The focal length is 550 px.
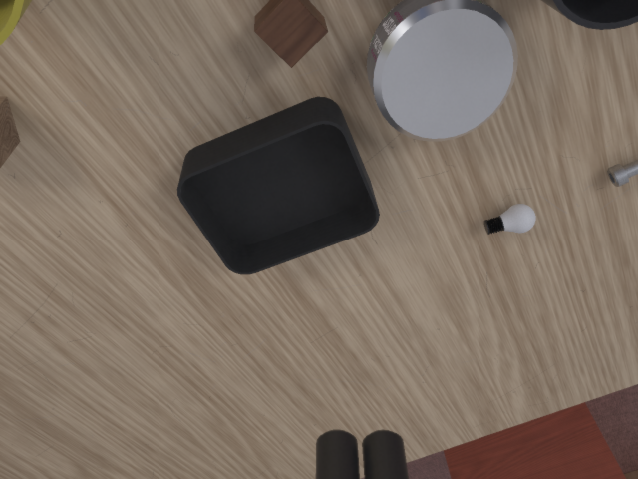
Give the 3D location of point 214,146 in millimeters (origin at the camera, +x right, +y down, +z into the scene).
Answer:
(-68, -61, 358)

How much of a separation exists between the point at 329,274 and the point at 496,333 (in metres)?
0.178

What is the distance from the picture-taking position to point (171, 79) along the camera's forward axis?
341 mm

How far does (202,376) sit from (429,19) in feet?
1.221

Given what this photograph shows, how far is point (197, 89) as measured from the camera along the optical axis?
0.346m

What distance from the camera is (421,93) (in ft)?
1.054

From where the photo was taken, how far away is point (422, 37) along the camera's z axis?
30.1 centimetres

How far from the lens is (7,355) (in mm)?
479

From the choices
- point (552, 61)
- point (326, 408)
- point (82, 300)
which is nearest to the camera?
point (552, 61)

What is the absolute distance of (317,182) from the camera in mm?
391

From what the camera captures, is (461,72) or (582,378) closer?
(461,72)

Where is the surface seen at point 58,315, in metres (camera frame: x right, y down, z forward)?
(-0.216, 0.063, 0.455)

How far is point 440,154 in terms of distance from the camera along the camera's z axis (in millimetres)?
388

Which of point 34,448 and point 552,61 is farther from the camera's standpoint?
point 34,448

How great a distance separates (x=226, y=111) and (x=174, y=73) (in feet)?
0.128

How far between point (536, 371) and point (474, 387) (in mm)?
64

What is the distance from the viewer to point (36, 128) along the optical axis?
353 mm
